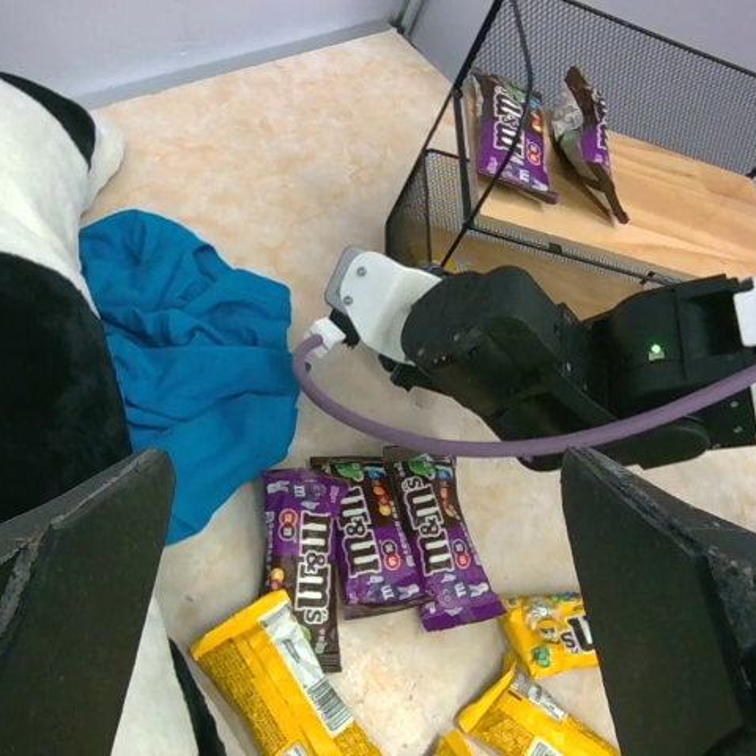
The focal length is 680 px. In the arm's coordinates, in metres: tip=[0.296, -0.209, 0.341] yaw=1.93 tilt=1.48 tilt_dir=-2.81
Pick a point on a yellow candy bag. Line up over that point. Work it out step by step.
Yellow candy bag: pixel (547, 629)
Where the gripper would land: (205, 708)
Offset right in the image ≈ 0.231 m
Offset up in the image ≈ 0.061 m
Image right, in the arm's axes = (cos(yaw), sin(yaw)) = (cos(1.93), sin(1.93)) = (-0.352, 0.936)
Image up, in the arm's axes = (-sin(yaw), cos(yaw)) = (-0.936, -0.352)
Move = offset right × image right + offset up × image up = 0.231 × (-0.352, 0.936) + 0.061 × (-0.936, -0.352) = (-0.138, 0.195) m
New position = tip + move = (0.296, -0.209) + (-0.138, 0.195) = (0.158, -0.014) m
Distance to move = √((-0.138)² + 0.195²) = 0.239 m
Lined up before moving (within 0.02 m)? 0.239 ≥ 0.02, so no
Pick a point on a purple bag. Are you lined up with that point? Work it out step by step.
Purple bag: pixel (463, 599)
Where the gripper would land: (205, 708)
Offset right in the image ≈ 0.169 m
Offset up in the image ≈ 0.078 m
Image right, in the arm's axes = (cos(yaw), sin(yaw)) = (cos(1.93), sin(1.93)) = (-0.352, 0.936)
Image up, in the arm's axes = (-sin(yaw), cos(yaw)) = (-0.936, -0.352)
Move = offset right × image right + offset up × image up = 0.169 × (-0.352, 0.936) + 0.078 × (-0.936, -0.352) = (-0.132, 0.131) m
New position = tip + move = (0.296, -0.209) + (-0.132, 0.131) = (0.164, -0.078) m
Distance to move = √((-0.132)² + 0.131²) = 0.186 m
Lined up (within 0.02 m)? 0.186 ≥ 0.02, so no
